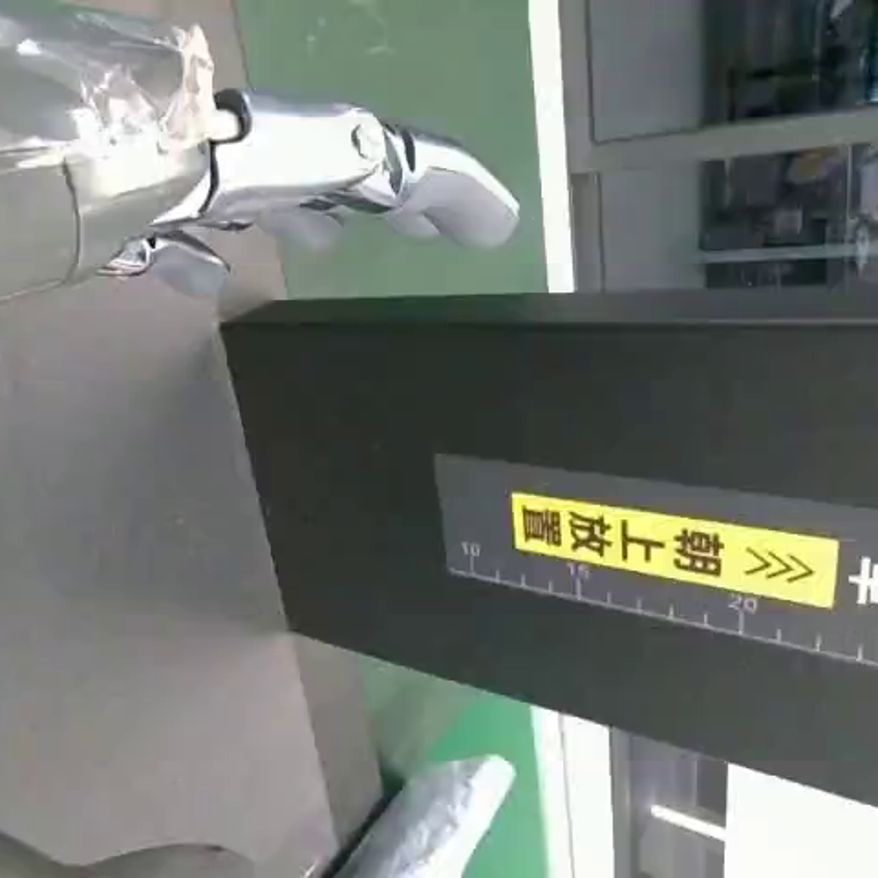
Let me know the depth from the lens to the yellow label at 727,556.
Approximately 225 mm.
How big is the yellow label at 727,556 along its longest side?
Approximately 93 mm.
